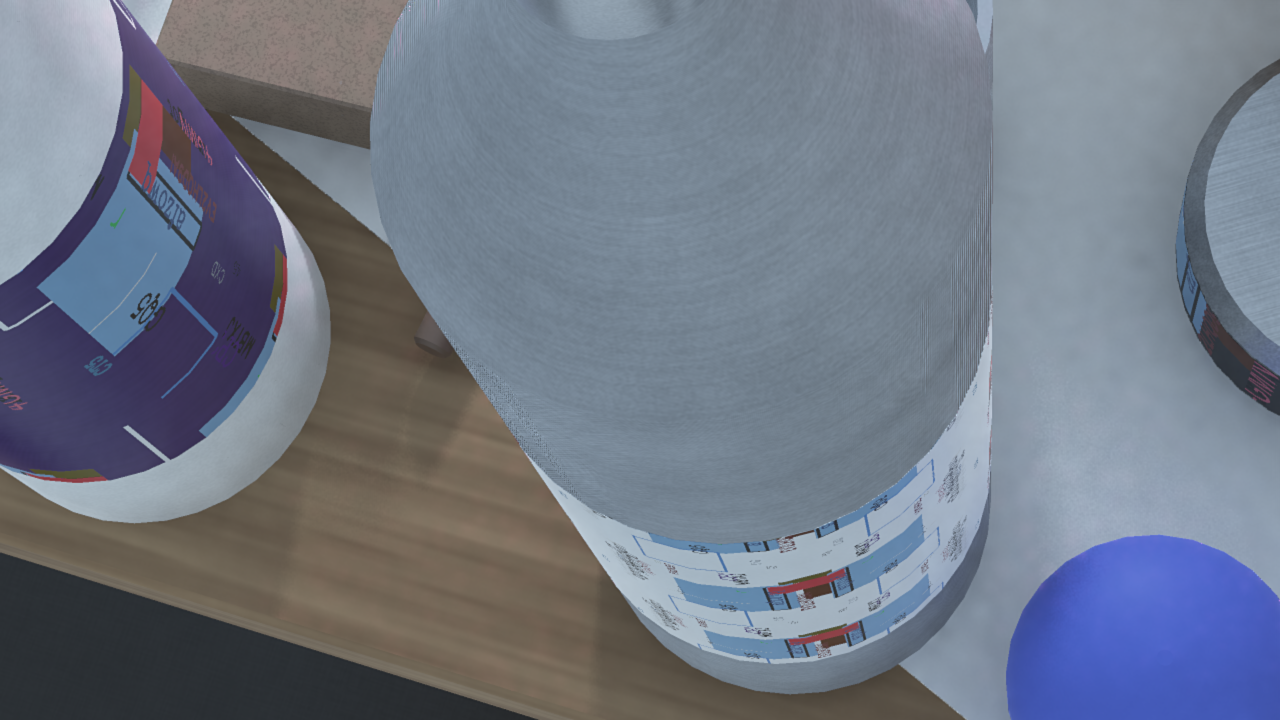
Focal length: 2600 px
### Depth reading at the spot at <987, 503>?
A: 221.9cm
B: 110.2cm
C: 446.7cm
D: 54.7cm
D: 54.7cm

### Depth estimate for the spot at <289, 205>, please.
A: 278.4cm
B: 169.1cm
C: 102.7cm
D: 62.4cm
D: 62.4cm

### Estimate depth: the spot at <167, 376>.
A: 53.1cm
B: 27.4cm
A: 53.1cm

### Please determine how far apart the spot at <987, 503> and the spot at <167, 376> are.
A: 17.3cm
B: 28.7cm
A: 17.3cm

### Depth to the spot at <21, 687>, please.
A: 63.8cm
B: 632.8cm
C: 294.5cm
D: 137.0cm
D: 137.0cm

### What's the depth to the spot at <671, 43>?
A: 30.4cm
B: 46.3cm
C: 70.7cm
A: 30.4cm

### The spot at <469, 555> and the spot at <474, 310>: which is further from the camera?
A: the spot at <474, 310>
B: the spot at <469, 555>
B: the spot at <469, 555>

